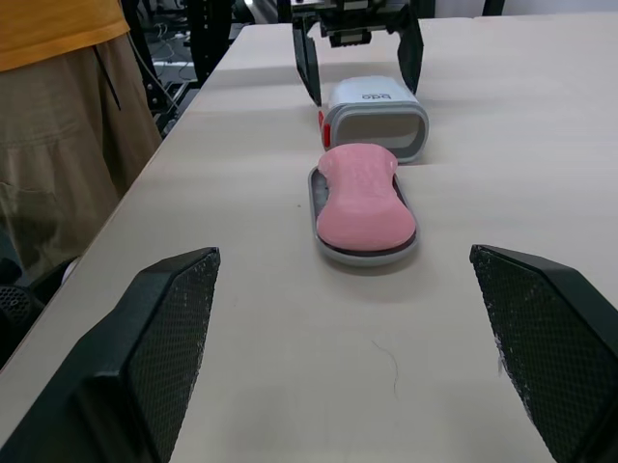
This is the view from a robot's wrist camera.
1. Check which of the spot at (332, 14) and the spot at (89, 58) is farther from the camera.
The spot at (89, 58)
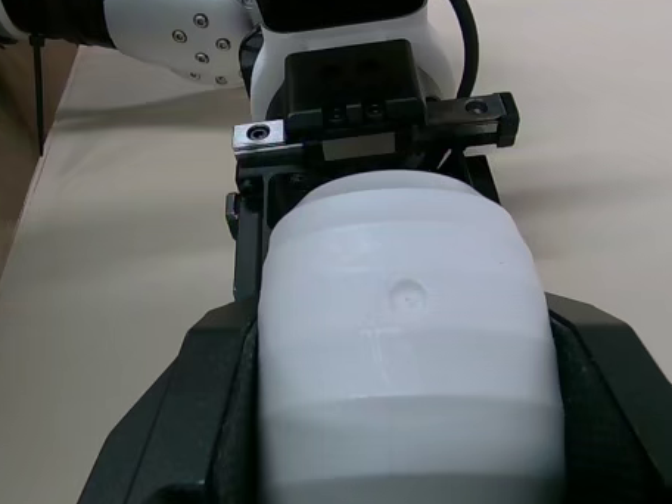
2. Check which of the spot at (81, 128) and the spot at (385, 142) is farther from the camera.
The spot at (81, 128)
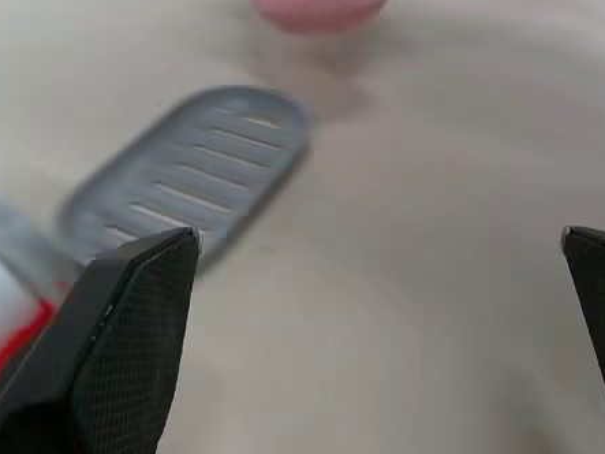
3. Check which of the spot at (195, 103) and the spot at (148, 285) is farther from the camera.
The spot at (195, 103)
